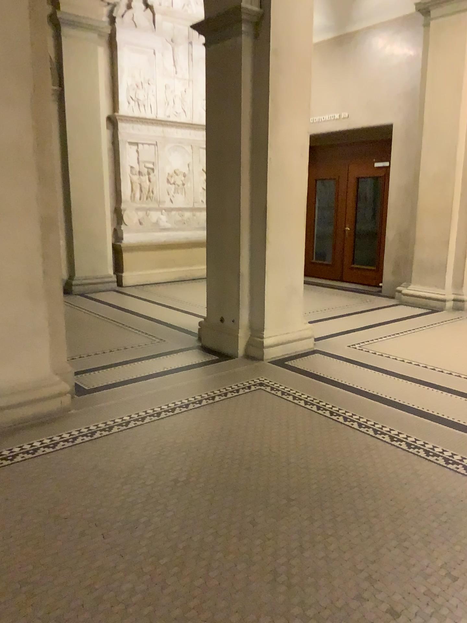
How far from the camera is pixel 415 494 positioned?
2.71 metres

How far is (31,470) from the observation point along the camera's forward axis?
9.59 ft

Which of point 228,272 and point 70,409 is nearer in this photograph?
point 70,409

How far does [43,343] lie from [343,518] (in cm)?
236

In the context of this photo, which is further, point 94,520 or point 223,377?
point 223,377

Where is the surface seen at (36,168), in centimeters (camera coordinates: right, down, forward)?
(-132, -92, 349)

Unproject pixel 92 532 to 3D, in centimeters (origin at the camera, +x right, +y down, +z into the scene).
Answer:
(-64, 105, 237)

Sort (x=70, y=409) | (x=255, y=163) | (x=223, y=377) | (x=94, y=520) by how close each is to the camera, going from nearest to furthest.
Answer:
(x=94, y=520)
(x=70, y=409)
(x=223, y=377)
(x=255, y=163)

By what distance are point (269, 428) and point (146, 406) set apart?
946 mm

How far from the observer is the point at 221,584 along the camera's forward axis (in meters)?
2.07

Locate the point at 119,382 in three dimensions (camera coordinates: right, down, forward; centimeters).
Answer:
(-94, 64, 430)

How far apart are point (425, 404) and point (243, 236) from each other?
7.19 feet

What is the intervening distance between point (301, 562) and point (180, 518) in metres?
0.62

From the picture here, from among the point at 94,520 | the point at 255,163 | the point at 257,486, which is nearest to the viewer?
the point at 94,520

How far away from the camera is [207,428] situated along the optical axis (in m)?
3.49

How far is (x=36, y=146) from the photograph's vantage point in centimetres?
348

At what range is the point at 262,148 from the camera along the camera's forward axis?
4.77 metres

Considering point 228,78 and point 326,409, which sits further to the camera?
point 228,78

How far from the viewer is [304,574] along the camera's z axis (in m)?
2.12

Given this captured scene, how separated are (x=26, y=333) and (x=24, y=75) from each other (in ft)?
5.65

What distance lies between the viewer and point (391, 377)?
14.6 ft

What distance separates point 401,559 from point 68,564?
1411 mm

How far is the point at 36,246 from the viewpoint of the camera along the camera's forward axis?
357 cm
